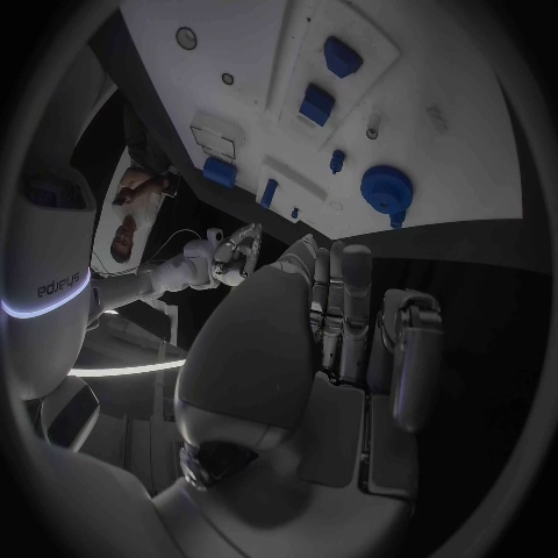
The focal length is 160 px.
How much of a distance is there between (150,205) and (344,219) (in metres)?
1.402

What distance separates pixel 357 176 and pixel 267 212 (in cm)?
31.7

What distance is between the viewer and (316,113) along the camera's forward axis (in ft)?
0.291

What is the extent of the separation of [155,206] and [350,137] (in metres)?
1.436

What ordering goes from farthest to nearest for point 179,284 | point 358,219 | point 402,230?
point 179,284, point 358,219, point 402,230

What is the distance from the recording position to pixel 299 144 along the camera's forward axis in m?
0.158

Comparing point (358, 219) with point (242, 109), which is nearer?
point (242, 109)

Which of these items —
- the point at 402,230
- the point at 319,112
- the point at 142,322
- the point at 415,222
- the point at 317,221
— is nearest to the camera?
the point at 319,112

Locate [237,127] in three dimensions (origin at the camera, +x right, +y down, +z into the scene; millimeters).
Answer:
(-55, -155, 160)

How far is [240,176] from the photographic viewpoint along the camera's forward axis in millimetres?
288

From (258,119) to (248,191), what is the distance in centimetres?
22.9

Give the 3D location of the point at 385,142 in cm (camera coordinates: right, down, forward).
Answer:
(9.4, -9.9, 10.2)

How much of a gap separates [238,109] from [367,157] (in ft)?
0.484

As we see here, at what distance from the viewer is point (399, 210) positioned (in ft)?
0.501

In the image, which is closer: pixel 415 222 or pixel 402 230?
pixel 415 222

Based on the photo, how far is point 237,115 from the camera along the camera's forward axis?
143mm

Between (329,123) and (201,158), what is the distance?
27.6 centimetres

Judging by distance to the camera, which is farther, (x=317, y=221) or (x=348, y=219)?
(x=317, y=221)

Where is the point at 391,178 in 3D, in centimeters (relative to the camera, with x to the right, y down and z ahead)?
(11.0, -8.2, 12.2)

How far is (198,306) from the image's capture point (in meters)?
1.282

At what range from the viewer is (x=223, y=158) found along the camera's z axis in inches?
8.93

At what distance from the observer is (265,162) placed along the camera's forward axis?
7.94 inches

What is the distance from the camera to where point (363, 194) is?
164 millimetres
